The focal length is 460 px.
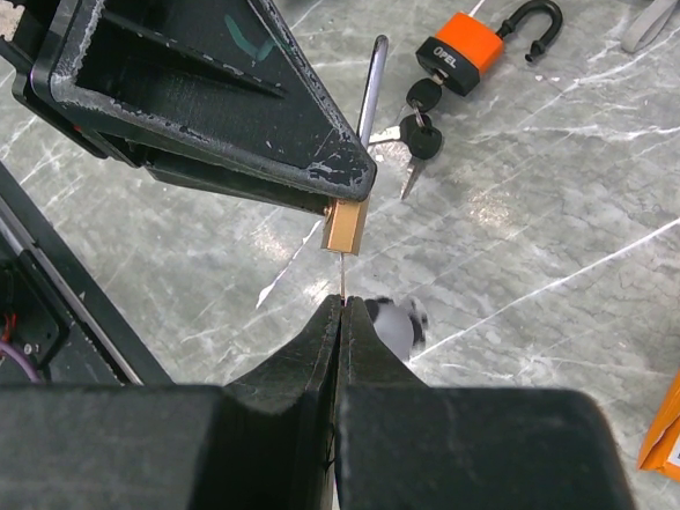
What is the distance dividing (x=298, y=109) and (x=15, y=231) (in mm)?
515

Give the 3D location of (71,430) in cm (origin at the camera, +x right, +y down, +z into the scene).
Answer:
(-1.9, 1.3, 3.3)

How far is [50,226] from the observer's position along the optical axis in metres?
0.491

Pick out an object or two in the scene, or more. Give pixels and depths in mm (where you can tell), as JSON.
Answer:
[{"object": "key", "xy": [344, 279]}, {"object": "orange padlock", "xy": [459, 54], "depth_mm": 298}]

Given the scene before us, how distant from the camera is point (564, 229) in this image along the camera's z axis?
0.282 metres

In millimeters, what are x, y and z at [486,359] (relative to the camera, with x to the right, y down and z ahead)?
(96, 68, 293)

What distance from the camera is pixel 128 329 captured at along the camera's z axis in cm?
42.9

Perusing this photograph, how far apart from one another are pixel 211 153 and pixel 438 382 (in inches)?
9.32

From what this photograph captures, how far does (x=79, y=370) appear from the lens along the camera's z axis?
0.443 m

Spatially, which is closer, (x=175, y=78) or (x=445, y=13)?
(x=175, y=78)

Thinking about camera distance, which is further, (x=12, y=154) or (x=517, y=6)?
(x=12, y=154)

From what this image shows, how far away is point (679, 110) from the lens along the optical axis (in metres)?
0.262

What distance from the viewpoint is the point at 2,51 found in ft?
0.359

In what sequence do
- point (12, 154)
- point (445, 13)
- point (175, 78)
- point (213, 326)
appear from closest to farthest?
point (175, 78)
point (445, 13)
point (213, 326)
point (12, 154)

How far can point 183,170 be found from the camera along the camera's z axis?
16.0cm

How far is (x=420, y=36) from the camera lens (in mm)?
337

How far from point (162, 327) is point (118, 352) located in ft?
0.198

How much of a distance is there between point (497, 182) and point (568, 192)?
1.76 inches
